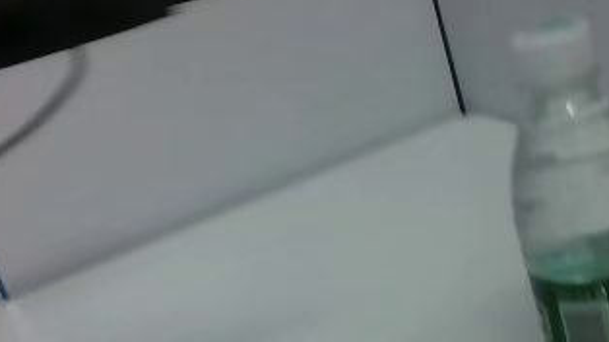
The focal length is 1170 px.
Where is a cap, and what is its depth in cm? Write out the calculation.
Location: (555, 55)
Opposite edges: (520, 65), (594, 43)
Size in pixels = √((594 - 520)² + (65 - 43)²) = 77 px
Actual size ≈ 3.0 cm
Distance from the camera = focal length · actual size / size in pixels = 1170 · 3.0 / 77 = 45.6 cm
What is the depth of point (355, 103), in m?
0.96
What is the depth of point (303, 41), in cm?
92.3
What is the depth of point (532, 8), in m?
0.86
